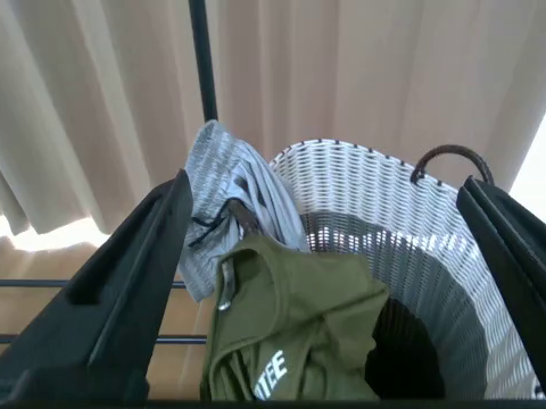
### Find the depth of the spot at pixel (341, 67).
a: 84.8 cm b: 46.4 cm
a

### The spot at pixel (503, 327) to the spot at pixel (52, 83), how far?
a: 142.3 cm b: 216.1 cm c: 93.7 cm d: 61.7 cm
c

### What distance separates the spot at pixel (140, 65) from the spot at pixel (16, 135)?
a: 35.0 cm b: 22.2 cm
a

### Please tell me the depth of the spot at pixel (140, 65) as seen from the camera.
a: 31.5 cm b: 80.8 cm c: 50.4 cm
b

